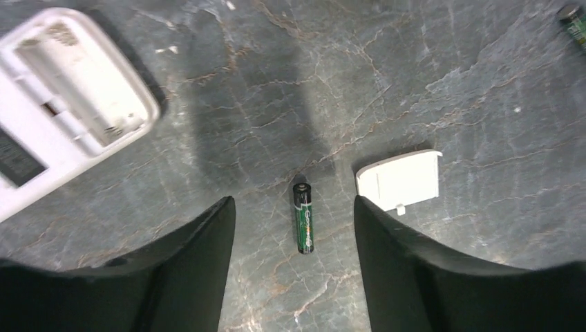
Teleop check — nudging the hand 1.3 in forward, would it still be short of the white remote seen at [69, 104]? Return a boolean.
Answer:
false
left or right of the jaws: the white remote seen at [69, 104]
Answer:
left
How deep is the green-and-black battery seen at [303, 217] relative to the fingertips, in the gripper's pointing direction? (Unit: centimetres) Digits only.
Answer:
0.5
